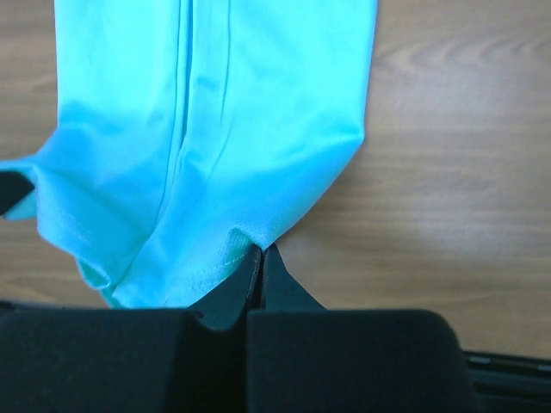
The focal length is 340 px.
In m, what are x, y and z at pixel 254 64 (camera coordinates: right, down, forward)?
(-0.015, -0.094, 0.220)

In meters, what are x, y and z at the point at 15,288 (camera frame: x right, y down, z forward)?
(-0.234, 0.072, 0.298)

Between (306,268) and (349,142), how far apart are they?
0.091 metres

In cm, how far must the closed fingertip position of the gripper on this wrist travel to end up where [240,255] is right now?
1.5

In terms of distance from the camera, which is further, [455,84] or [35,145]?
[35,145]

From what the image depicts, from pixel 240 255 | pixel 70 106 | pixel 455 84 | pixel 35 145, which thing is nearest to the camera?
pixel 240 255

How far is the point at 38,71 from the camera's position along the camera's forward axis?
0.257m

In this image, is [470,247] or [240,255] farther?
[470,247]

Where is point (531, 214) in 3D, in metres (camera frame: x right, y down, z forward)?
(0.154, 0.004, 0.203)

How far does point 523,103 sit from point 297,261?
0.553 feet

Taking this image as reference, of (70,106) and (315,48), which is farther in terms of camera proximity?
(70,106)

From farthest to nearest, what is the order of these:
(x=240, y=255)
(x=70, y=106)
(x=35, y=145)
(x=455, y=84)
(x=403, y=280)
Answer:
(x=35, y=145), (x=70, y=106), (x=403, y=280), (x=455, y=84), (x=240, y=255)

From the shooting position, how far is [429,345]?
0.104ft

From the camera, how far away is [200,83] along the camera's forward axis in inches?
8.89

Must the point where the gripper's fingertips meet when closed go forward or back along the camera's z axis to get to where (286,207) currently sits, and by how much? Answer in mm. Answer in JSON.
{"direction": "forward", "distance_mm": 37}

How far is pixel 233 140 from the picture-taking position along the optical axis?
0.754 feet

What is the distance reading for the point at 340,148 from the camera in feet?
0.702

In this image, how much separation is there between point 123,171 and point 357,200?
16.3 centimetres

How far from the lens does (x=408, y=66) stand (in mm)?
204

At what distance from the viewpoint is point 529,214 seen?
20.3 centimetres

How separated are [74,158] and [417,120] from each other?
0.224m

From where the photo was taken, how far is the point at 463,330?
0.223m

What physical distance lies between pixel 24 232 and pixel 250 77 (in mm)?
234

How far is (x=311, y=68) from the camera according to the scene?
21.3 centimetres

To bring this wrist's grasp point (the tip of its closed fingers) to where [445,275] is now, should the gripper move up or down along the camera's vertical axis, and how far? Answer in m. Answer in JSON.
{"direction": "down", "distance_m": 0.024}

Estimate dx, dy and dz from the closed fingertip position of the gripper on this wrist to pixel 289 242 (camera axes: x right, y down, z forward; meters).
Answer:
(0.014, 0.004, 0.089)

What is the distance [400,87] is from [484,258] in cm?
12.0
